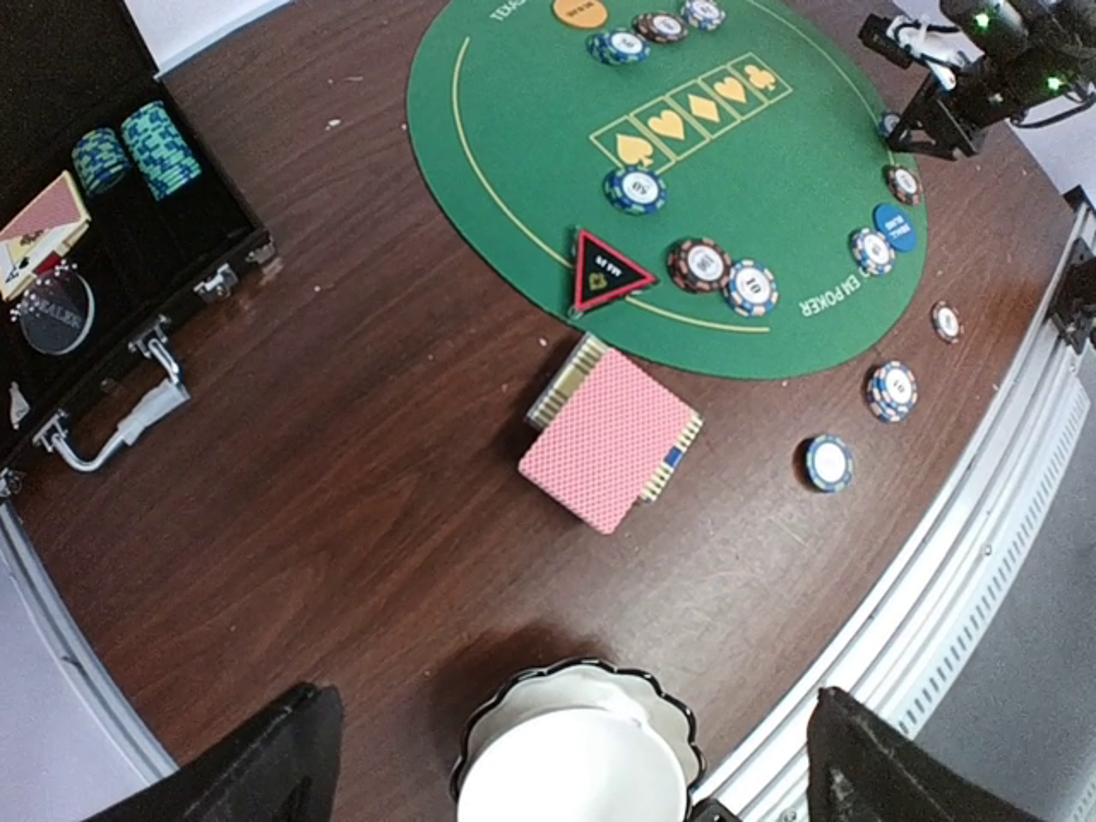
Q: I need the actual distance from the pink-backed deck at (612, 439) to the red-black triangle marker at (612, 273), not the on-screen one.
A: 0.117 m.
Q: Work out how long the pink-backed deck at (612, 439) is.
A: 0.089 m.
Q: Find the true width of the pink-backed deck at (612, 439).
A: 0.063 m.
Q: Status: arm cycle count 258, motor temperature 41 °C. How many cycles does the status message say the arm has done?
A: 258 cycles
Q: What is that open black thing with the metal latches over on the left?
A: It is an open carrying case with poker chips and cards inside.
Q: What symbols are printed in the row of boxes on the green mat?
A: The boxes show yellow playing card suits: a spade, hearts, a diamond and a club.
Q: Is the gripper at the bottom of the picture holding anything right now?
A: No, nothing appears to be held
